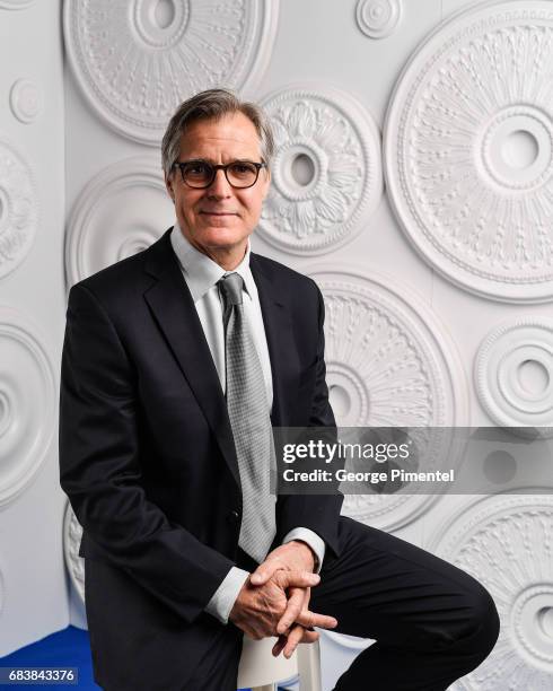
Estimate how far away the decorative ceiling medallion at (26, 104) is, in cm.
259.8
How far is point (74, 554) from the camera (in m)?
2.85
